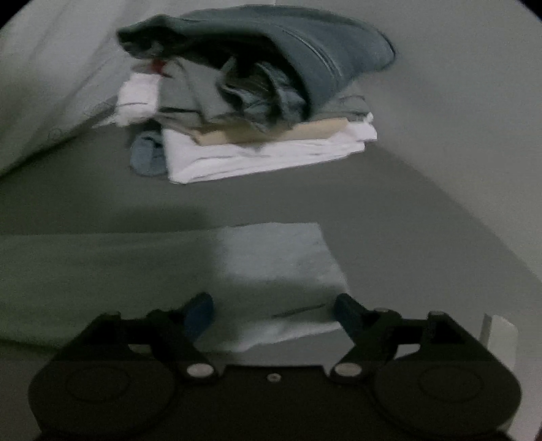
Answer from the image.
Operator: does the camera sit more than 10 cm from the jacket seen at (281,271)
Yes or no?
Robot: yes
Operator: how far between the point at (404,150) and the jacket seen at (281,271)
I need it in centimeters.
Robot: roughly 26.8 cm
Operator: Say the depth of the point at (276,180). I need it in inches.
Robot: It's roughly 10.4 in from the lens.
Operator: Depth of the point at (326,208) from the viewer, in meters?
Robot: Looks like 0.235 m.
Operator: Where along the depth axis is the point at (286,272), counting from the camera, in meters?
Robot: Approximately 0.166 m.
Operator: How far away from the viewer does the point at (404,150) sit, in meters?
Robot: The depth is 0.307 m.
